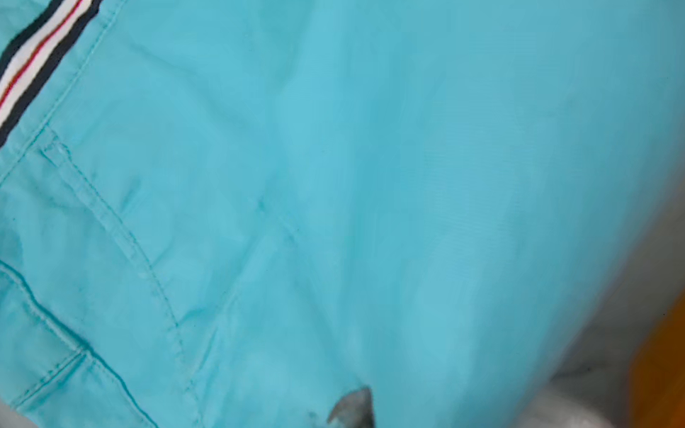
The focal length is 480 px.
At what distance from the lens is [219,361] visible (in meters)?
0.16

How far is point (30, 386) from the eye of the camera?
19.5 centimetres

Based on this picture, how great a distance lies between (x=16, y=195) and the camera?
0.20 metres

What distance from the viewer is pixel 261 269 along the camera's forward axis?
5.93 inches

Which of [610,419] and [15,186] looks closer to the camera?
[610,419]

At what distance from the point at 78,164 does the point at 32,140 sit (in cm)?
2.6

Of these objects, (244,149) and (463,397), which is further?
(244,149)

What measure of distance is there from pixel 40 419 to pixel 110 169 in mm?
90

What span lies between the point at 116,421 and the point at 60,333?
0.117 ft

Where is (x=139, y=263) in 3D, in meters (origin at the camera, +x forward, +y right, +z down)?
(0.180, -0.069, 0.015)

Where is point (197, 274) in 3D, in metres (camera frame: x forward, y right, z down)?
(0.168, -0.046, 0.017)

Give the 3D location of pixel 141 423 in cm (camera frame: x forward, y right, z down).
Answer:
(19.0, -6.9, 6.8)

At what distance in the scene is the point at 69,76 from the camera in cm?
18.2

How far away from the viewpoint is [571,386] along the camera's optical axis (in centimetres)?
13.8

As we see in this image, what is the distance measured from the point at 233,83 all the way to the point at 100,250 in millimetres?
81

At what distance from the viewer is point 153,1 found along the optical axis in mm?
164

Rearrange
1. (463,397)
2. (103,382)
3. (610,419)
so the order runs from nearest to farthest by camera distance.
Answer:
(463,397) → (610,419) → (103,382)

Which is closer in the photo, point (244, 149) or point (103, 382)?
point (244, 149)

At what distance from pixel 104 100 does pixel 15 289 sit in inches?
3.40

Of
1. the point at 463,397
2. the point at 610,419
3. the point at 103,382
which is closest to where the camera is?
the point at 463,397

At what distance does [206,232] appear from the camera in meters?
0.16

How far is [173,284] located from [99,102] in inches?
2.56

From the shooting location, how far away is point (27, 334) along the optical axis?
0.638 ft
